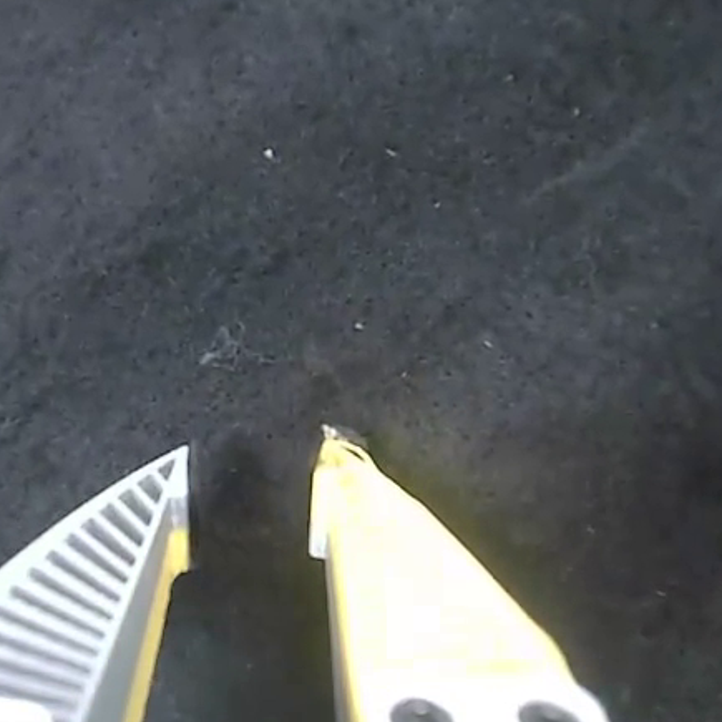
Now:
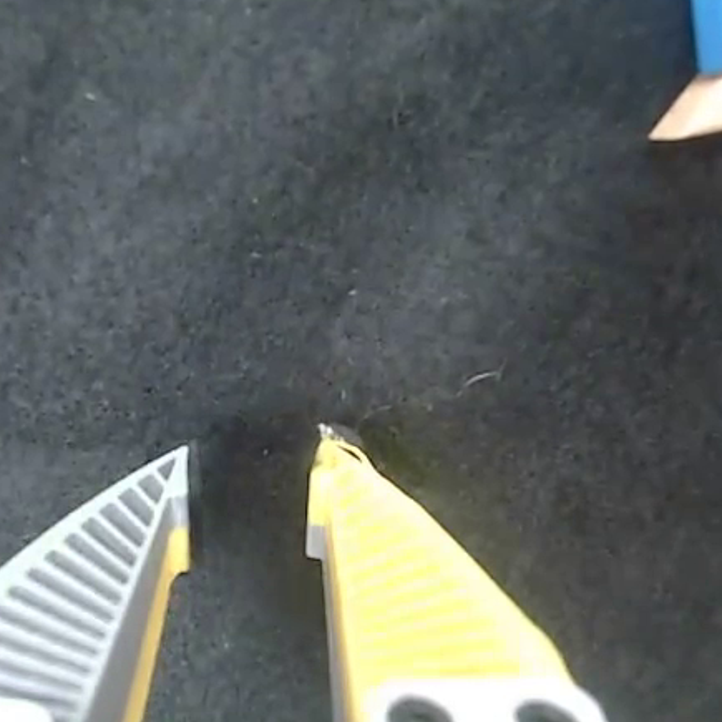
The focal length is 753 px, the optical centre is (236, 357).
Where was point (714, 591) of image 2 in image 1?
out of view
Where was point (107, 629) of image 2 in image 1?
on the gripper
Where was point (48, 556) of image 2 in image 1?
on the gripper
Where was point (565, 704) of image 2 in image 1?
on the gripper
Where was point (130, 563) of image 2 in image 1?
on the gripper
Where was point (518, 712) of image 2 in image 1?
on the gripper
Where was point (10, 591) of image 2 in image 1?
on the gripper
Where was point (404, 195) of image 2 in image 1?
out of view
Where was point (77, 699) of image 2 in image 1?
on the gripper
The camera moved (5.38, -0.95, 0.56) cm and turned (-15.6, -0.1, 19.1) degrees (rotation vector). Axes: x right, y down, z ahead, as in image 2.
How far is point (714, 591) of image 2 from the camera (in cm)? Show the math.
In image 1: out of view, so can't triangulate
Depth by eye: about 13.7 cm
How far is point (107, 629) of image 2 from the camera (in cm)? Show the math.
In image 1: it moves with the camera, so can't triangulate
Depth by eye: about 8.7 cm
